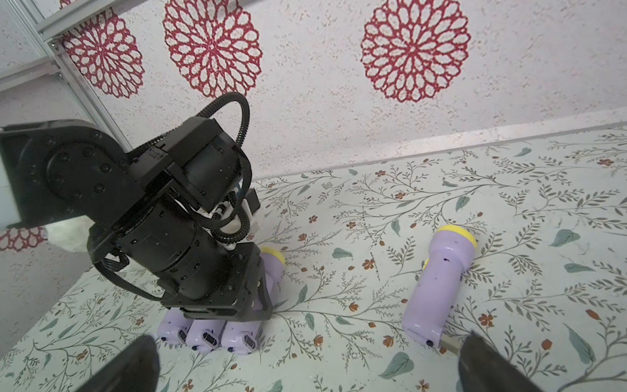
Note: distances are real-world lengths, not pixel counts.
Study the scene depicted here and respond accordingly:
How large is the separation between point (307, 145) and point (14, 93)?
24.12 inches

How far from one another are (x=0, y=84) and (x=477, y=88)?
893 mm

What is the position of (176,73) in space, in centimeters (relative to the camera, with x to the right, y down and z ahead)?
(-29.3, -24.4, 64.1)

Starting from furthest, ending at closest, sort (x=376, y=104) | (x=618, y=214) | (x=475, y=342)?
(x=376, y=104), (x=618, y=214), (x=475, y=342)

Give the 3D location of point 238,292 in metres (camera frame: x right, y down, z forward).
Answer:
(-0.071, 0.084, 0.291)

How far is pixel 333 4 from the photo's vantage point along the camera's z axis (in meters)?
0.492

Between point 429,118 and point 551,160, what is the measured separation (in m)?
0.196

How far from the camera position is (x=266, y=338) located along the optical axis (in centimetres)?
38.1

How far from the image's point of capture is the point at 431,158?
54.0 cm

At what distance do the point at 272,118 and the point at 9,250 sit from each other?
0.573m

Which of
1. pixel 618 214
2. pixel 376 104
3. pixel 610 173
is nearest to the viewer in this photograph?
pixel 618 214

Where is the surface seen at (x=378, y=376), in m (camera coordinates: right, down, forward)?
(0.063, 0.162, 0.306)

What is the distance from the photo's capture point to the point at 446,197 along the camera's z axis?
0.455m

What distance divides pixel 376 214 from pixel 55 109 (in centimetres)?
74.4

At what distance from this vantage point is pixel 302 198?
1.912ft

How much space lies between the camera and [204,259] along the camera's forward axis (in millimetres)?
279

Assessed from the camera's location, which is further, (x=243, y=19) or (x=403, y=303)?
(x=243, y=19)

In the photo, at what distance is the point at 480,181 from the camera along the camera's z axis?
0.455 meters

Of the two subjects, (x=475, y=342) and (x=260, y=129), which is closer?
(x=475, y=342)

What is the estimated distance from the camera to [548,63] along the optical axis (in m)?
0.468

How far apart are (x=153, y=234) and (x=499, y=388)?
23.3 centimetres

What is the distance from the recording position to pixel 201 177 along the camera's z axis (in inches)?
10.21
